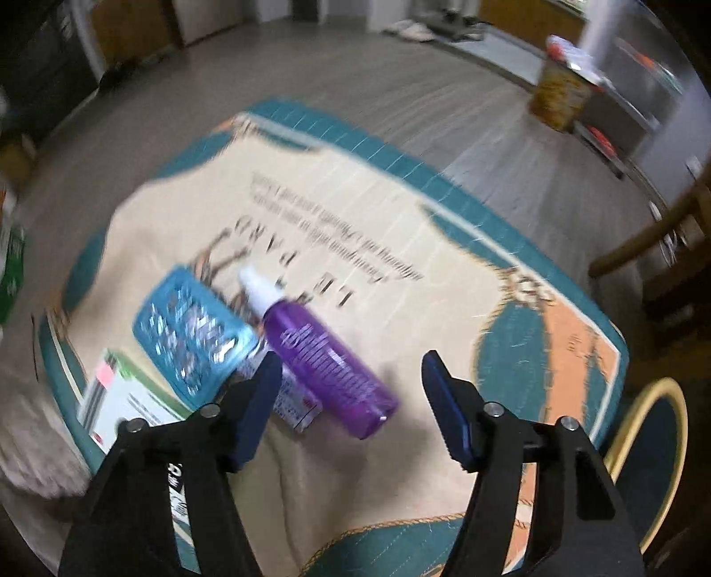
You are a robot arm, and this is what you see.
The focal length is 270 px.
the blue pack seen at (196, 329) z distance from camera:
0.16 metres
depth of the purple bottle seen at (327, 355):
0.14 metres
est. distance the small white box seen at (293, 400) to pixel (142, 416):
0.11 metres
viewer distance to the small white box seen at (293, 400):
0.15 metres
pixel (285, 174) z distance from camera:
0.22 metres
